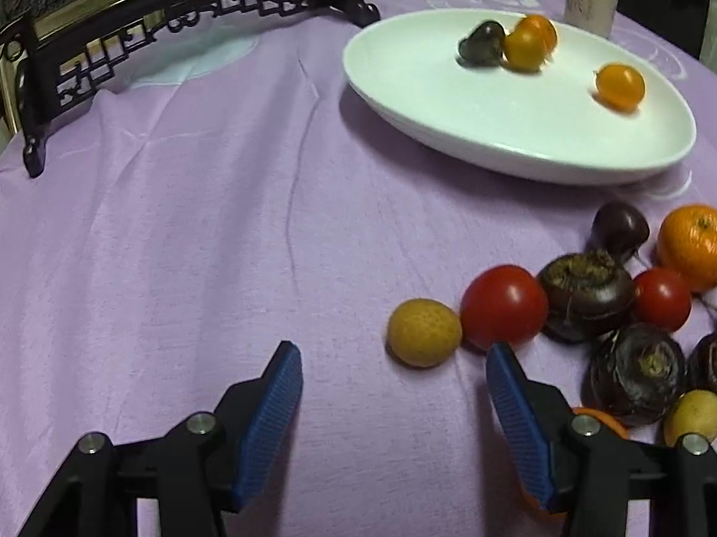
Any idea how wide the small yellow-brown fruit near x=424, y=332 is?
0.026 m.
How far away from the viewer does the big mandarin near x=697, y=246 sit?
0.141 m.
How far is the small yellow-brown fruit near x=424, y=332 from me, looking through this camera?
0.126 m.
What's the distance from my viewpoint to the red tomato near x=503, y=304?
0.127 m.
